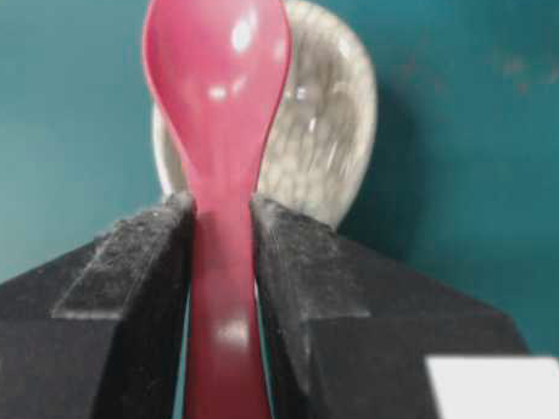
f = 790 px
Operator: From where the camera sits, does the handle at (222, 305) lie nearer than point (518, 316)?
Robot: yes
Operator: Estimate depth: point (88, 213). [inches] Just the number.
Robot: 9.4
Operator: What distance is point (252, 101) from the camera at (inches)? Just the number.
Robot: 6.9
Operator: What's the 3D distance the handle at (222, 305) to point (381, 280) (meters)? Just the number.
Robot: 0.054
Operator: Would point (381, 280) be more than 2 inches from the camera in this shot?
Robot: yes
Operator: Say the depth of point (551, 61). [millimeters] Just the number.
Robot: 253
